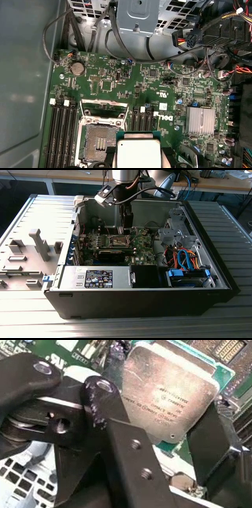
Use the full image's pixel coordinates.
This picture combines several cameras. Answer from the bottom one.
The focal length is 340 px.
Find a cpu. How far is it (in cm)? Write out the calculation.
Pixel: (163, 399)
Endpoints: (123, 365), (204, 413)
Size in pixels = √((204 - 123)² + (413 - 365)²) = 94 px
True size ≈ 4.0 cm
Distance = focal length × true size / size in pixels = 340 × 4.0 / 94 = 14.5 cm
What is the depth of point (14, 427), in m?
0.104
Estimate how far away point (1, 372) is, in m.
0.094
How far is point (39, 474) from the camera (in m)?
0.325
